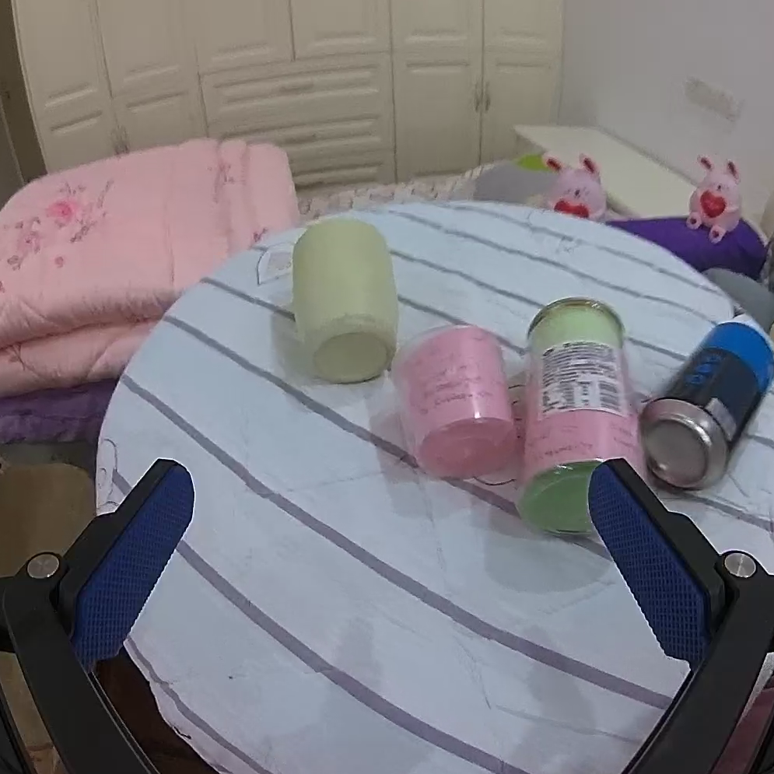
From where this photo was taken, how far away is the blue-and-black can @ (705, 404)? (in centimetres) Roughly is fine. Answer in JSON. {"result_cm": 22}
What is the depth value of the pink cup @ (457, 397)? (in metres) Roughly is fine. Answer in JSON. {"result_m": 0.24}
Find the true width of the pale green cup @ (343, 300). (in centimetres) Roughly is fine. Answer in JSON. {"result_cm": 7}
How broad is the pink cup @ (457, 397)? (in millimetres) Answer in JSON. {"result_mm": 62}
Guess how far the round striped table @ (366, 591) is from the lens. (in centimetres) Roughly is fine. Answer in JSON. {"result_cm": 21}
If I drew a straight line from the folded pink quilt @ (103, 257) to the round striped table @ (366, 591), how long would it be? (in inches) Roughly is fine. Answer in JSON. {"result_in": 34}
